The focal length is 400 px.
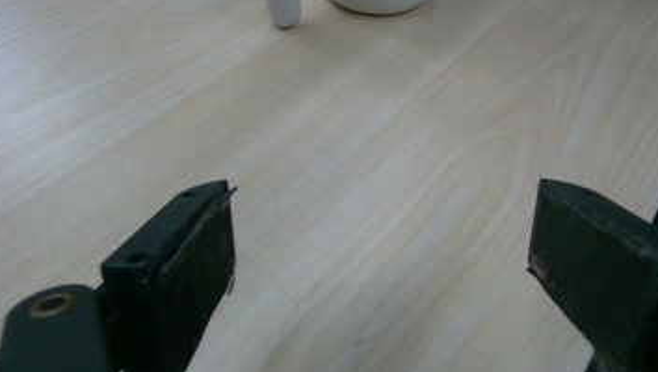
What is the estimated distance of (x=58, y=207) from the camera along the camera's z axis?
0.159 metres

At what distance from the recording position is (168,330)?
7.1cm

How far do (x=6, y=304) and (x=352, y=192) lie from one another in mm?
122

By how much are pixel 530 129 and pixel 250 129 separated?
12.8 centimetres

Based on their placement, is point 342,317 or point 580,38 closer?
point 342,317

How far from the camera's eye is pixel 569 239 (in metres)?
0.080

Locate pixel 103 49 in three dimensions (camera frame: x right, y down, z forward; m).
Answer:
(-0.117, -0.071, 0.213)

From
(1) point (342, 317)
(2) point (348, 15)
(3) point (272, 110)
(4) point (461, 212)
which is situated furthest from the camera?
(2) point (348, 15)

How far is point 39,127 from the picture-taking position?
0.182 m

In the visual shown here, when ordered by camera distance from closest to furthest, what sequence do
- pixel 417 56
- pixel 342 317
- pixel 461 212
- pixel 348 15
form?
pixel 342 317, pixel 461 212, pixel 417 56, pixel 348 15

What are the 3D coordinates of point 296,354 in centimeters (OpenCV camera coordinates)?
(-1.0, 5.2, 12.8)

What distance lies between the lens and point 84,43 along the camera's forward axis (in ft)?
0.708

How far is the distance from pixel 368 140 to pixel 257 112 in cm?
5.3

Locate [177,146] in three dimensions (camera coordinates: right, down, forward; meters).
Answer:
(-0.065, -0.017, 0.176)

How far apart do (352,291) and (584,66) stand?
17.4 centimetres

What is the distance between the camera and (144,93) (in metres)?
0.194

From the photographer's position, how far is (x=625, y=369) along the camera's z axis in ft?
0.218

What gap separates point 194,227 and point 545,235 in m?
0.076

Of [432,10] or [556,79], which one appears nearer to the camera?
[556,79]

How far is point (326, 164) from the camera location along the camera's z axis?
6.67 inches

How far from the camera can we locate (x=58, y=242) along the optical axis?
15.1cm

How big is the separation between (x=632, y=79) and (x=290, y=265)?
0.198 m
